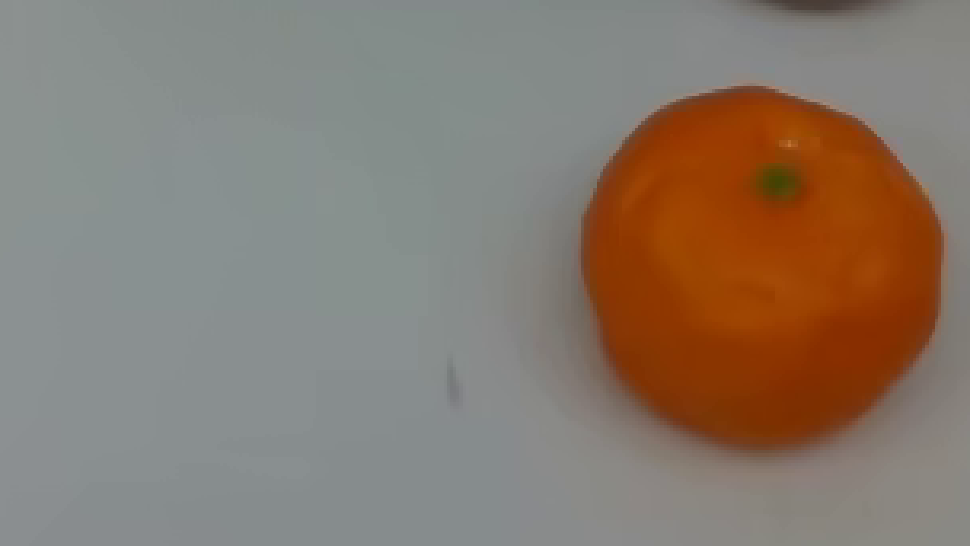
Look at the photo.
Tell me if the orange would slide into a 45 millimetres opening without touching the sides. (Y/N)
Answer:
N
